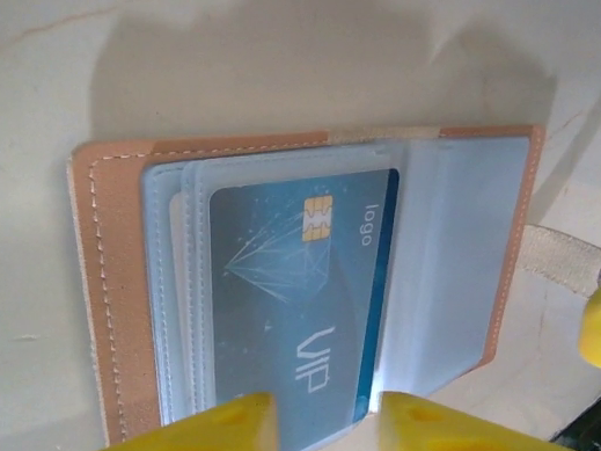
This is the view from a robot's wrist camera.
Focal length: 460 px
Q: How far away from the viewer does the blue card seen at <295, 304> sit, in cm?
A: 12.0 centimeters.
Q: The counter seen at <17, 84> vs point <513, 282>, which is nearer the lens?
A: The counter seen at <17, 84>.
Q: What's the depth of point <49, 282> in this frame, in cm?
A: 9.3 centimeters.
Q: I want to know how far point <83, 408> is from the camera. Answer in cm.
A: 10.5 centimeters.
